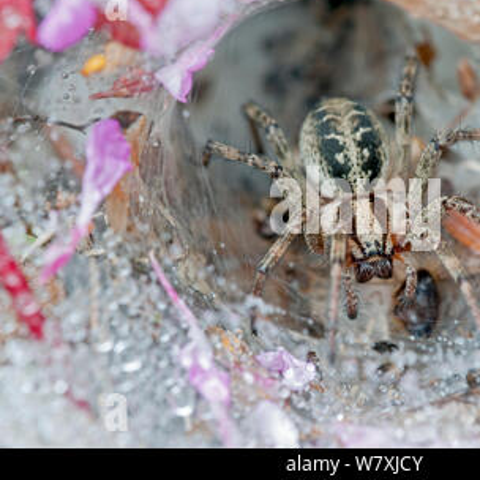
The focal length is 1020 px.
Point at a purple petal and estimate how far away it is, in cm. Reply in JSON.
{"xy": [92, 188], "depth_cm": 6.4}
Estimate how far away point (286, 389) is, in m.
0.067
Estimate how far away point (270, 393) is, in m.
0.066
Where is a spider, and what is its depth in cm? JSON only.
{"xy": [370, 160], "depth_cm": 7.8}
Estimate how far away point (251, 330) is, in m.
0.070
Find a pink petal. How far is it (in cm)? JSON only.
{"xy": [202, 363], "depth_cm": 6.5}
